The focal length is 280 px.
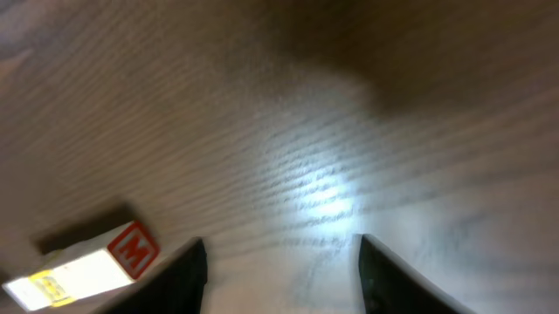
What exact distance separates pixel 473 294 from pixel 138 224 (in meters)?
0.211

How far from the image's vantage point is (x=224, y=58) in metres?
0.137

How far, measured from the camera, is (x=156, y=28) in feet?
0.456

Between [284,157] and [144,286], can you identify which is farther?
[284,157]

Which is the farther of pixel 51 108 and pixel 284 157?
pixel 51 108

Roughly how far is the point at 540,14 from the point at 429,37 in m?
0.037

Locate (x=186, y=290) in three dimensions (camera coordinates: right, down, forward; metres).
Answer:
(-0.025, 0.037, 0.077)

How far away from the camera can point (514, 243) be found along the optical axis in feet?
0.458

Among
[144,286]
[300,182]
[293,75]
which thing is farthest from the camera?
[300,182]

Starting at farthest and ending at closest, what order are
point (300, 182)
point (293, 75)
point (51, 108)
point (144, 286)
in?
point (51, 108), point (300, 182), point (293, 75), point (144, 286)

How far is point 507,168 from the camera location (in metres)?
0.127

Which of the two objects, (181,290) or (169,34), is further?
(169,34)

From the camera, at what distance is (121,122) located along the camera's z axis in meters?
0.166

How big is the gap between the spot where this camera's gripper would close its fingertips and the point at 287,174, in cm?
6.4

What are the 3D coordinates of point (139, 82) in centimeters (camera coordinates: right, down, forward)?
(-7.5, -4.0, 15.3)

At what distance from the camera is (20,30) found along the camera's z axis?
0.157m

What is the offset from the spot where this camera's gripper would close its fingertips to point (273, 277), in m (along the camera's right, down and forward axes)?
(-0.002, 0.046, 0.092)

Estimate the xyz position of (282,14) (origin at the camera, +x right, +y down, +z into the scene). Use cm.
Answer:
(0.2, -6.2, 12.3)

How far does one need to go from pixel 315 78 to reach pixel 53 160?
0.185 metres

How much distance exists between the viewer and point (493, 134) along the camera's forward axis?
12.2 centimetres

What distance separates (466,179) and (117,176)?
200 millimetres

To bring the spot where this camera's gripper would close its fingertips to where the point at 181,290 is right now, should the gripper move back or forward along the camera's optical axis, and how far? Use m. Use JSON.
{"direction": "back", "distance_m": 0.021}

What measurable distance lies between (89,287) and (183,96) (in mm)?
147

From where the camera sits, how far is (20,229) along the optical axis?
0.231 meters

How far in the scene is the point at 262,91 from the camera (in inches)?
5.47

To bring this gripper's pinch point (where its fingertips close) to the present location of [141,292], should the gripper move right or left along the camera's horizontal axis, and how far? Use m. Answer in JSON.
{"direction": "left", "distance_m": 0.030}

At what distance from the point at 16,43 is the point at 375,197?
0.219 m
